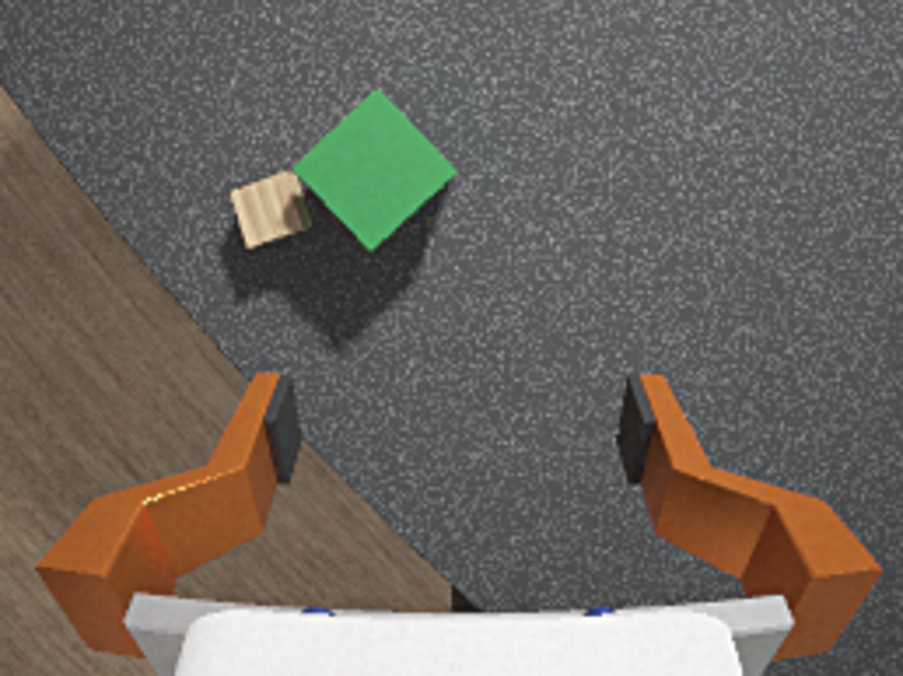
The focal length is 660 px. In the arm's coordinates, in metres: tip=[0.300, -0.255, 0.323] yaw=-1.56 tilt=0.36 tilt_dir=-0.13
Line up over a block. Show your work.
Block: pixel (376, 169)
Spot straight below the gripper: (436, 270)
Gap right in the image ≈ -0.034 m
Gap up in the image ≈ 0.061 m
Image right, in the arm's axes = (cos(yaw), sin(yaw)) = (cos(-1.56), sin(-1.56)) = (0.011, -1.000)
Image up, in the arm's axes = (-sin(yaw), cos(yaw)) = (1.000, 0.011)
Move = gap right × image right + gap up × image up = -0.034 × (0.011, -1.000) + 0.061 × (1.000, 0.011) = (0.061, 0.035) m
Target = tip + move = (0.300, -0.255) + (0.061, 0.035) = (0.361, -0.220) m
Length of the move = √(0.061² + 0.035²) = 0.070 m
Lined up to begin with (within 0.02 m)? 0.070 ≥ 0.02, so no
